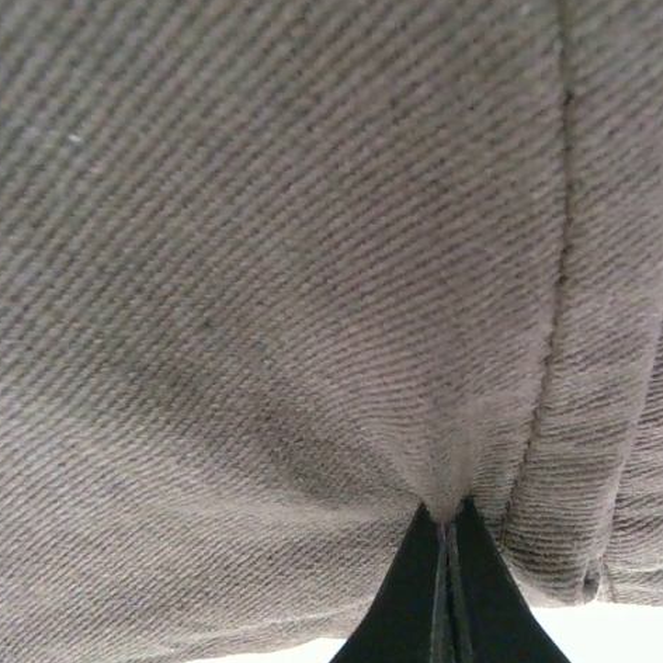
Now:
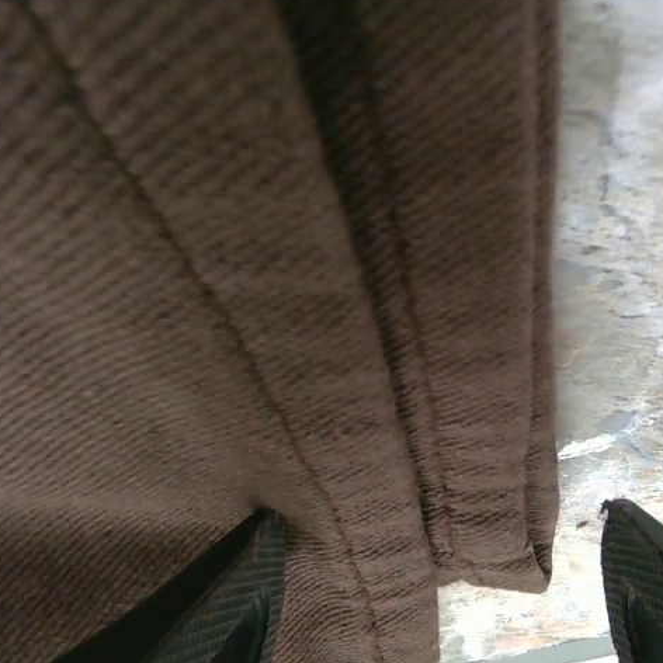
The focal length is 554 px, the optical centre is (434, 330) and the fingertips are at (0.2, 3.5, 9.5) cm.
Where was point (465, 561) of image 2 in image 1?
[607, 574]
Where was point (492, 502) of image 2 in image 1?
[656, 506]
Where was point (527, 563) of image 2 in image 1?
out of view
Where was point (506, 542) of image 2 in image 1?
out of view
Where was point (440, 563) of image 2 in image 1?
[586, 579]
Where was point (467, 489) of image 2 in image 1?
[635, 493]
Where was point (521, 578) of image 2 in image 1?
[660, 591]
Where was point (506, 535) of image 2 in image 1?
out of view
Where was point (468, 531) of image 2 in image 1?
[628, 538]
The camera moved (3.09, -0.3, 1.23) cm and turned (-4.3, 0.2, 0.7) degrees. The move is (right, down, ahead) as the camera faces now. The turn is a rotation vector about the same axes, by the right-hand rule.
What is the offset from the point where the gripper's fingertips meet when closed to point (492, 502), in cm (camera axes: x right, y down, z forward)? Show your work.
Match in image 1: (656, 506)
Lens distortion: small
With the camera's turn undone = (656, 506) rotated by (4.3, -0.2, -0.7) degrees = (651, 458)
Shift in x = 651 − 492 = 159 px
Pixels from centre = 651 − 434 = 217 px
Depth = (focal length × move right − pixels from centre × move ahead) ÷ shift = (554 × 3.09 − 217 × 1.23) ÷ 159 = (1711.86 − 266.91) ÷ 159 = 1444.95 ÷ 159 = 9.1 cm
Right of the camera = (x − centre x) × depth ÷ focal length = (492 − 434) × 9.1 ÷ 554 = 1.0 cm
Down from the camera = (y − centre y) × depth ÷ focal length = (502 − 330) × 9.1 ÷ 554 = 2.8 cm
From the fingertips = (right, down, depth) − fingertips = (1.0, 2.8, 9.1) − (0.2, 3.5, 9.5) = (0.8, -0.7, -0.4) cm
Would the fingertips close on that exact spot? yes
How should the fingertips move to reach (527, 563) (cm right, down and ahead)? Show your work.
Match in image 1: out of view, so can't triangulate
Depth ≈ 10.1 cm
Right of the camera = (x − centre x) × depth ÷ focal length = (527 − 434) × 10.1 ÷ 554 = 1.7 cm
Down from the camera = (y − centre y) × depth ÷ focal length = (563 − 330) × 10.1 ÷ 554 = 4.2 cm
From the fingertips = (right, down, depth) − fingertips = (1.7, 4.2, 10.1) − (0.2, 3.5, 9.5) = (1.5, 0.7, 0.6) cm
Would the fingertips close on that exact spot? maybe
